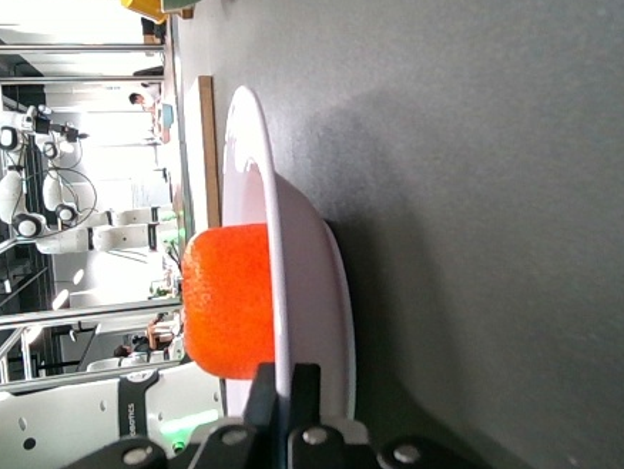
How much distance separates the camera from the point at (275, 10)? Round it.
Approx. 12 inches
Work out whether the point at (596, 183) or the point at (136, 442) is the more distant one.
The point at (136, 442)
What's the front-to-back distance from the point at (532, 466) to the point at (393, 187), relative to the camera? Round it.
Approx. 2 inches
